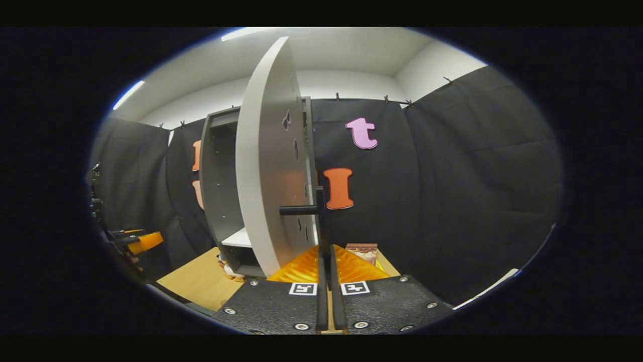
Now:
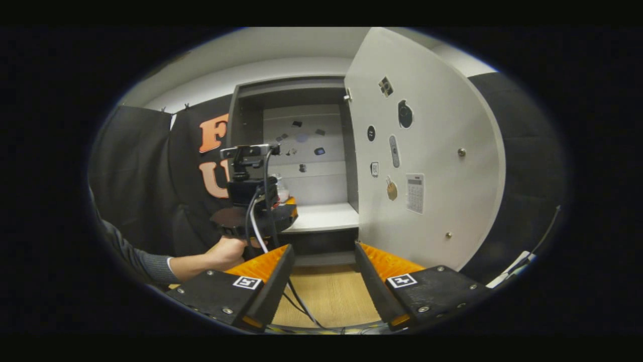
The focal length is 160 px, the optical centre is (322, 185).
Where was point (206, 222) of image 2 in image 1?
[198, 233]
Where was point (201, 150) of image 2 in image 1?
[193, 168]
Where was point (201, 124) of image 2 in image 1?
[194, 144]
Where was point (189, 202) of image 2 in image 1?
[182, 214]
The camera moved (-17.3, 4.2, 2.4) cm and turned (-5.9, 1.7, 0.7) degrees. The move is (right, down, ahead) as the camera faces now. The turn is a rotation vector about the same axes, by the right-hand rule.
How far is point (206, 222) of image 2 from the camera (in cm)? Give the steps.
Same point in image 1: (198, 233)
Lens distortion: too large to triangulate
Depth ≈ 91.1 cm
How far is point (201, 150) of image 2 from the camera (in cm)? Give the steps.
Same point in image 1: (193, 168)
Lens distortion: too large to triangulate
Depth ≈ 88.0 cm
